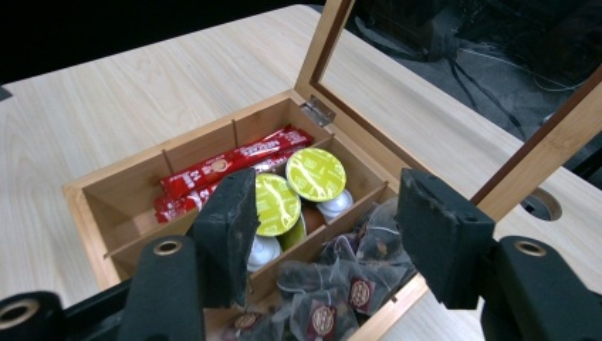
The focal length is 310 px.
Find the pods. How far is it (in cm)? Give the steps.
Location: (315, 175)
Endpoints: (290, 158), (342, 192)
Size in the image = √((342 - 290)² + (192 - 158)²) = 62 px
Actual size ≈ 5.4 cm
Depth = focal length × actual size / size in the image = 310 × 5.4 / 62 = 27.0 cm
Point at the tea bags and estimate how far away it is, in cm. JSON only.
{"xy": [341, 277], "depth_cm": 22.8}
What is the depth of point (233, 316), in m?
0.230
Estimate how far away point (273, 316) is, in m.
0.225
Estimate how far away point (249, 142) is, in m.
0.332
